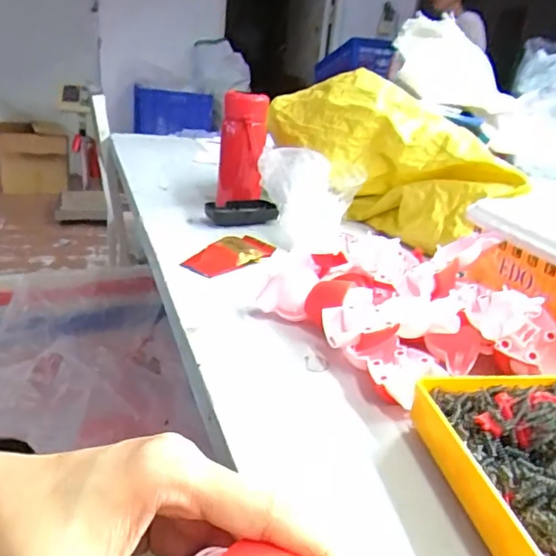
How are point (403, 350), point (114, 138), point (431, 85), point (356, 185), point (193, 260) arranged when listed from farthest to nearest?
point (431, 85) → point (114, 138) → point (356, 185) → point (193, 260) → point (403, 350)

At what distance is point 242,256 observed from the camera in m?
0.614

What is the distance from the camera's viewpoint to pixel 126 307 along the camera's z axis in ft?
4.451

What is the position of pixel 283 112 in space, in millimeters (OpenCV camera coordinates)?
(10, -275, 857)

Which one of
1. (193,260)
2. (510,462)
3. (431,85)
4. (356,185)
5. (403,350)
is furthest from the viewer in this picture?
(431,85)

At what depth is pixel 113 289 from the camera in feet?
4.512

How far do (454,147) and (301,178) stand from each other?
226 mm

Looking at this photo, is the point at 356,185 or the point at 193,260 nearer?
the point at 193,260

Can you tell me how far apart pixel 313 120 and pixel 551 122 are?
3.336 ft

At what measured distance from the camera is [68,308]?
4.222 feet

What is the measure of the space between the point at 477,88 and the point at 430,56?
0.181 m

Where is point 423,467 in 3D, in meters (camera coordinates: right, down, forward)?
(0.095, 0.124, 0.338)

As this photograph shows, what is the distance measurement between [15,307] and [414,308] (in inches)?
43.51

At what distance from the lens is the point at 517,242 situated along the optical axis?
477 millimetres

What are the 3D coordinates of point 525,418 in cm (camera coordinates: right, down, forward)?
(15.7, 8.9, 32.7)

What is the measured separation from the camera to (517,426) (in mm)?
325

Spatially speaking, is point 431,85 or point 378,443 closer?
point 378,443

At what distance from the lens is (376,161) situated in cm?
79.6

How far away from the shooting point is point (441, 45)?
4.503 feet

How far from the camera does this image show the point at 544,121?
150.3 centimetres

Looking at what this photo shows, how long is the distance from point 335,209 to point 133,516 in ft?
2.026

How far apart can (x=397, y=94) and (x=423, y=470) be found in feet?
2.223

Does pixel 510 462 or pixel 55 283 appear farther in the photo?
pixel 55 283
